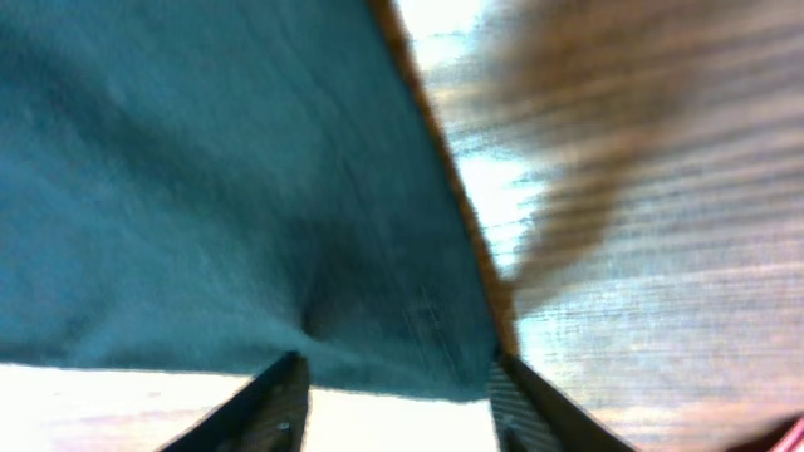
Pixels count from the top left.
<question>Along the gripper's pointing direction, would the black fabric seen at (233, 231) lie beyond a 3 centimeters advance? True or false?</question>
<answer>false</answer>
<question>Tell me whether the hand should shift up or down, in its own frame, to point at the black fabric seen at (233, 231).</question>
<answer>up</answer>
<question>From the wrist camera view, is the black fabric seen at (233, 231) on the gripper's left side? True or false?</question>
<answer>true</answer>
